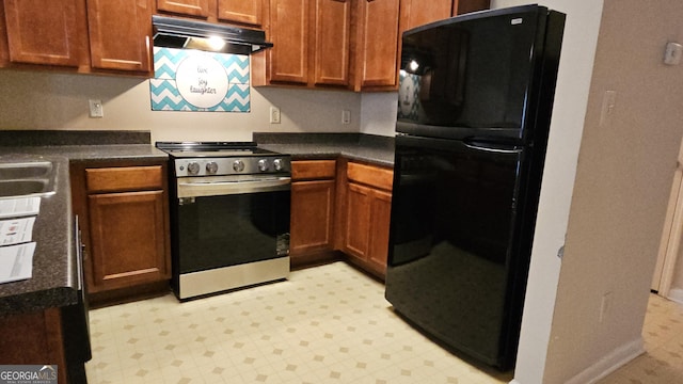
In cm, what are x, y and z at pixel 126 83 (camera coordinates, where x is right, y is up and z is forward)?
(-138, 70, 263)

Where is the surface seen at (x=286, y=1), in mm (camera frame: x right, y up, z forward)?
(-377, 1306, 2797)

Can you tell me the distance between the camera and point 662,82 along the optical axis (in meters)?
1.73

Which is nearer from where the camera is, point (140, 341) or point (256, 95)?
point (140, 341)

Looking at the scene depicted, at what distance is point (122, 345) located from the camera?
2004 mm

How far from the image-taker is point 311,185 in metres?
2.88

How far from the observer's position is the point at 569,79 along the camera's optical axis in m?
1.50

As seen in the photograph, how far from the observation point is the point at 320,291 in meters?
2.67

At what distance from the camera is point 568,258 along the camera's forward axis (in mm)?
1596

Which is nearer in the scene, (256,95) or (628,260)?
(628,260)

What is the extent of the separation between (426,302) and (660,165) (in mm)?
1260

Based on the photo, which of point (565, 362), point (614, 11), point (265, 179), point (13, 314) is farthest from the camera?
point (265, 179)

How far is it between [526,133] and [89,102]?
2.52 m

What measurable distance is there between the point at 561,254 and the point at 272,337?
1.42m

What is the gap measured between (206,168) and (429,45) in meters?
1.40

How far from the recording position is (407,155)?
2.17 metres

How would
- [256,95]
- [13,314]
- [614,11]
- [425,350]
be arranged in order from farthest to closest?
[256,95] → [425,350] → [614,11] → [13,314]

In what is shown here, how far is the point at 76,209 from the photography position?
2141 millimetres

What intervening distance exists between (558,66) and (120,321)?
2446mm

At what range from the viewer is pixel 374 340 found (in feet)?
7.00

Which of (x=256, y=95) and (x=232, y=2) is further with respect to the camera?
(x=256, y=95)

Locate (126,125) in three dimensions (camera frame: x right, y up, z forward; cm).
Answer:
(-141, 44, 267)

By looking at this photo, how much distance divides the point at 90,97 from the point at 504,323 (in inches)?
105
